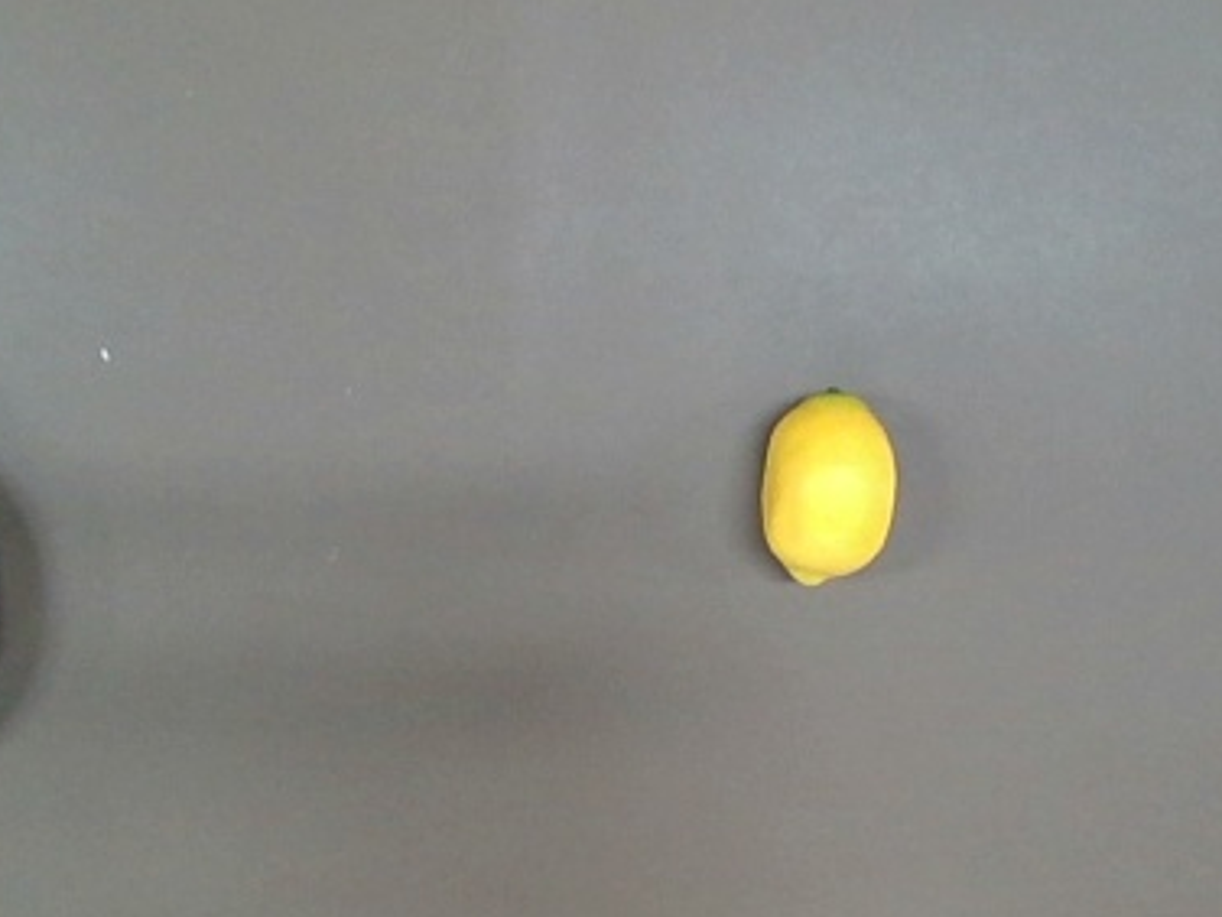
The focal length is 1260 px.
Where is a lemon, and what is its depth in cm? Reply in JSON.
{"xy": [830, 482], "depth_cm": 56.0}
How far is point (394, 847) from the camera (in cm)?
64.9
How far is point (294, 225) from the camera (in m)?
0.596
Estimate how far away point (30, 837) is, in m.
0.643
